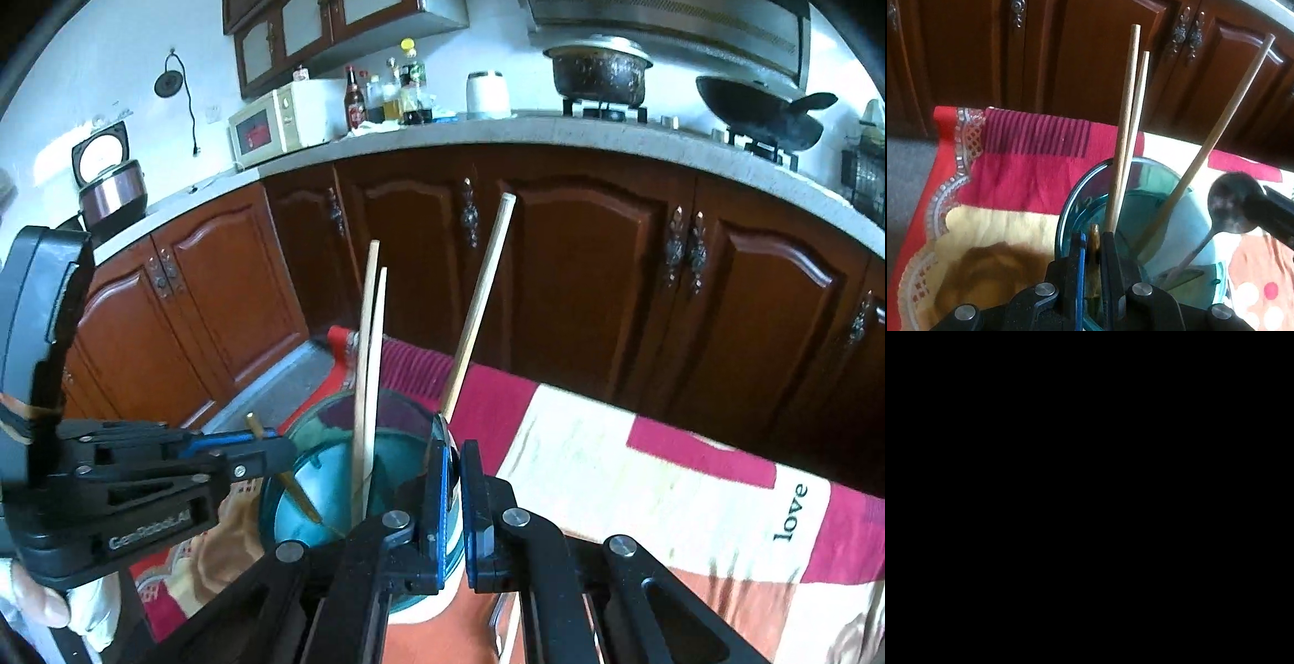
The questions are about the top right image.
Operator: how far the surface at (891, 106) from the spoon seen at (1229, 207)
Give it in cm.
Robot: approx 106.4 centimetres
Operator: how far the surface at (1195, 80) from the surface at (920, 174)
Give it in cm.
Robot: approx 101.1 centimetres
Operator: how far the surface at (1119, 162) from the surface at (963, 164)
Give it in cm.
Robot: approx 24.1 centimetres
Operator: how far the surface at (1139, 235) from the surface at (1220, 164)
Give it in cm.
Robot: approx 20.7 centimetres
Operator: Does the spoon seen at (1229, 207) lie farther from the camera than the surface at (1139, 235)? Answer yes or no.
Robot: No.
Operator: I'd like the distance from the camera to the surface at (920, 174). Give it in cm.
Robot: That's 84.5 centimetres.
